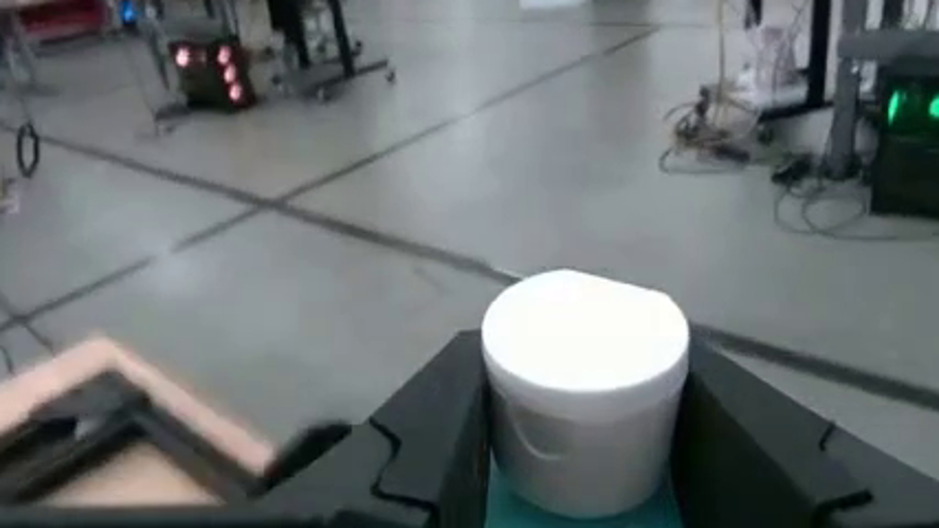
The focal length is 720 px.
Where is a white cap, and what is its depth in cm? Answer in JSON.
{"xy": [586, 335], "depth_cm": 9.2}
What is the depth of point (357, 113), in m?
4.359
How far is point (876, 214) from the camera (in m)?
2.480
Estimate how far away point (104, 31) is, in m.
5.754
